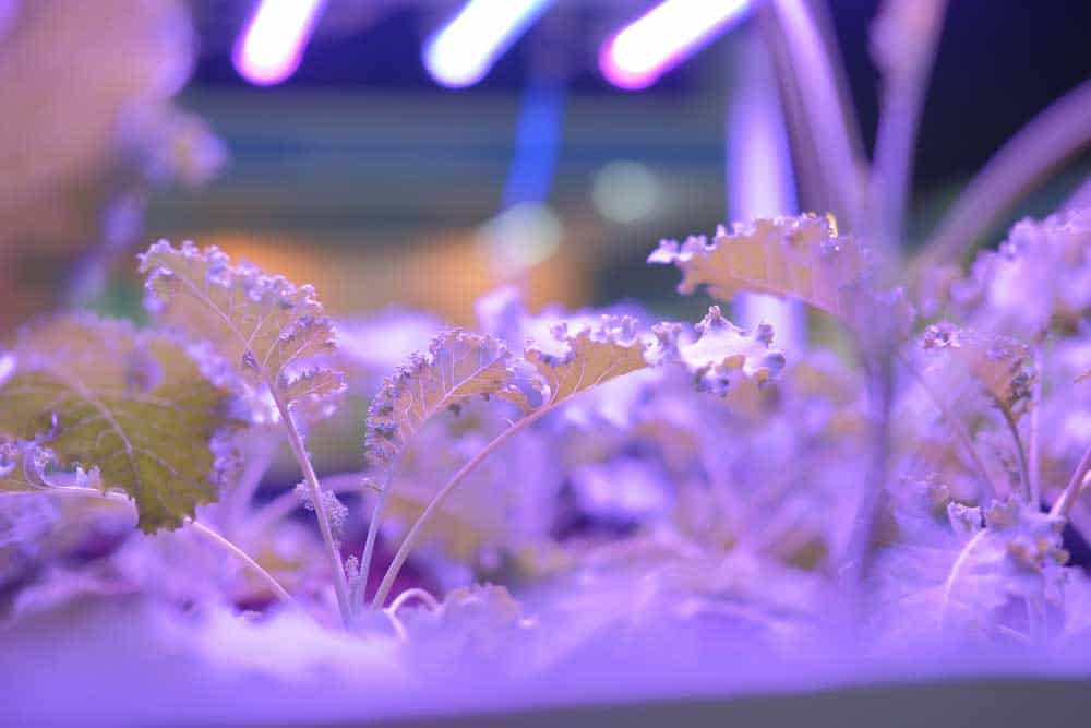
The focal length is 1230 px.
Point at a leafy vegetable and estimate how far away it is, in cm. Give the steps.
Location: (772, 262)
Edge pixels: (650, 255), (868, 269)
Size in pixels = √((868 - 650)² + (269 - 255)²) = 218 px
Physical size ≈ 4.7 cm
Depth = focal length · physical size / size in pixels = 1230 · 4.7 / 218 = 26.5 cm
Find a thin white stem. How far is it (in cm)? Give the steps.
Location: (195, 527)
Edge pixels: (54, 486), (300, 608)
Size in pixels = √((300 - 54)² + (608 - 486)²) = 275 px
Physical size ≈ 5.9 cm
Depth = focal length · physical size / size in pixels = 1230 · 5.9 / 275 = 26.4 cm
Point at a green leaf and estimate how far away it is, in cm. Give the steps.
Location: (244, 321)
Edge pixels: (144, 253), (343, 386)
Size in pixels = √((343 - 144)² + (386 - 253)²) = 239 px
Physical size ≈ 4.8 cm
Depth = focal length · physical size / size in pixels = 1230 · 4.8 / 239 = 24.7 cm
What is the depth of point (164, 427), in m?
0.237
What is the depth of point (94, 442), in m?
0.236
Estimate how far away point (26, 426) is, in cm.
23.6
